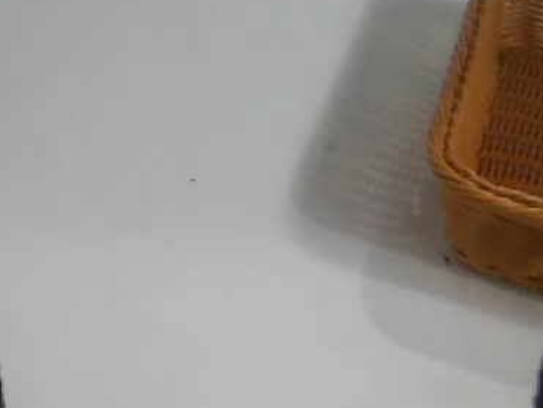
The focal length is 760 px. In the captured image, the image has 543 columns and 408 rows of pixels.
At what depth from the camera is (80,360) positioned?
0.410 metres

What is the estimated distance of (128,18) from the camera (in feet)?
1.909

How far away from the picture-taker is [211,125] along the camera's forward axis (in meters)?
0.522

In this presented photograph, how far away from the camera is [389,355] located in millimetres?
424

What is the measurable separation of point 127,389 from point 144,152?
16.8 centimetres

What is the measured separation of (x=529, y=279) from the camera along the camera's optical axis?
43.8cm

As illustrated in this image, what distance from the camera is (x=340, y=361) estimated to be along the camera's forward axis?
420 millimetres

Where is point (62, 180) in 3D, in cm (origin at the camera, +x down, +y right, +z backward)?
(-1.5, -13.3, -48.4)

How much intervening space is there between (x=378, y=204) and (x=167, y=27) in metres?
0.218

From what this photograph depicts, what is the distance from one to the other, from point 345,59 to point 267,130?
3.75 inches

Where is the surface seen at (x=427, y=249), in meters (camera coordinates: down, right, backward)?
(0.029, 0.097, -0.471)

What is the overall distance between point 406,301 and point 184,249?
0.449 ft

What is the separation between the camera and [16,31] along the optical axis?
56.4 cm

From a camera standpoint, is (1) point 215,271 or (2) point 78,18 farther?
(2) point 78,18

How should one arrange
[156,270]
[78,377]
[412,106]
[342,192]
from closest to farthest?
[78,377] → [156,270] → [342,192] → [412,106]

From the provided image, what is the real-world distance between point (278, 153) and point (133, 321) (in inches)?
6.14

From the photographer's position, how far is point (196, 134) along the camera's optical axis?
516 mm

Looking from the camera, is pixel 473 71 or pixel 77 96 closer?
pixel 473 71

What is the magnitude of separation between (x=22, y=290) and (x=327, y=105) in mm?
244

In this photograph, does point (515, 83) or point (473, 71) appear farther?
point (515, 83)

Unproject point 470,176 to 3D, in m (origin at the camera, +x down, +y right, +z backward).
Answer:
(-0.014, 0.102, -0.388)

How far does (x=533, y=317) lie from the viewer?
0.444 m

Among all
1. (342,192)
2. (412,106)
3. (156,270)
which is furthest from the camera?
(412,106)
